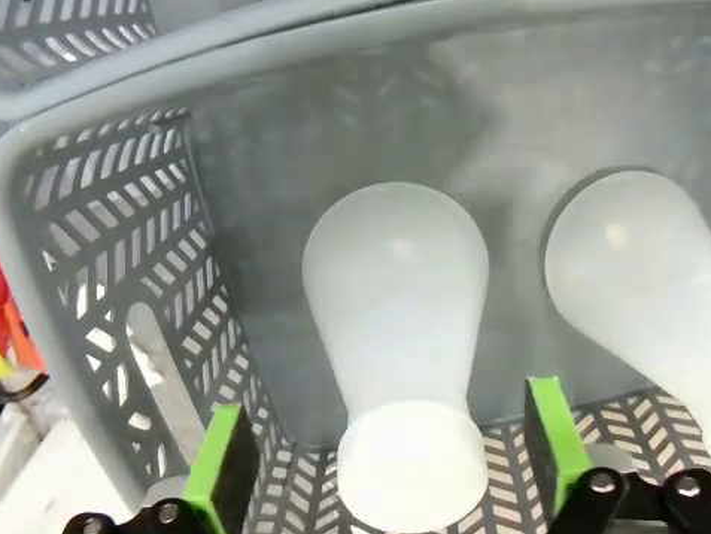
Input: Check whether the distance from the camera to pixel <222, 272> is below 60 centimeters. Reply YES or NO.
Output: YES
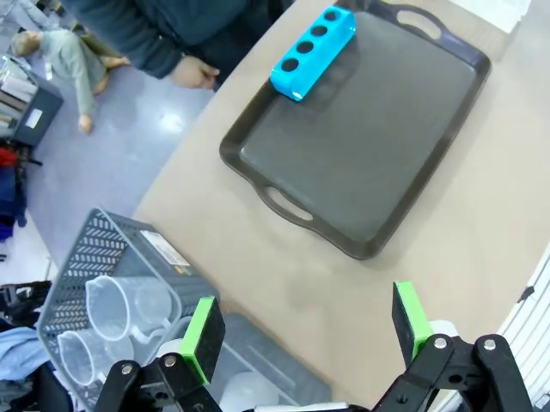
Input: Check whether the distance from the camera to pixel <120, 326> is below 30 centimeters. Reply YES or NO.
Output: NO
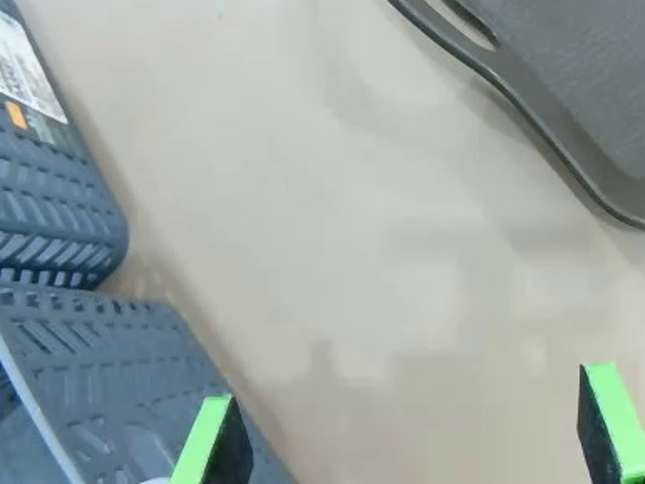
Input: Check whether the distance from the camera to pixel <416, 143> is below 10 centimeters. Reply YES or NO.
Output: NO
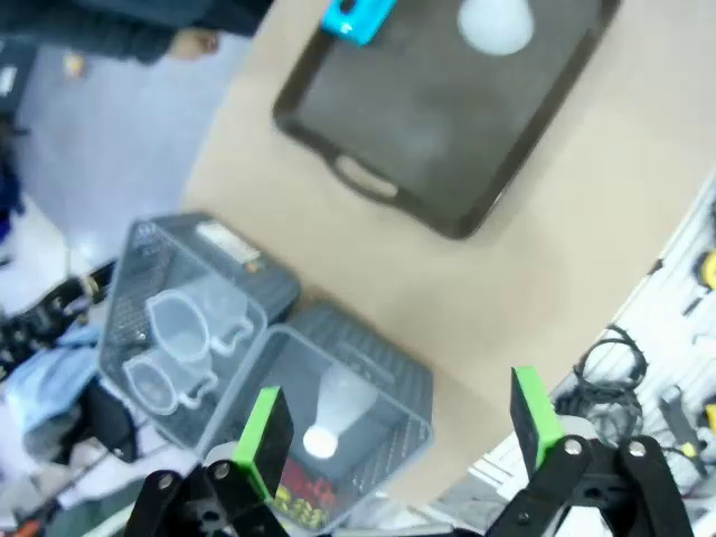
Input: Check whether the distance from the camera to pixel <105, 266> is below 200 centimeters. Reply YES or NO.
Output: YES
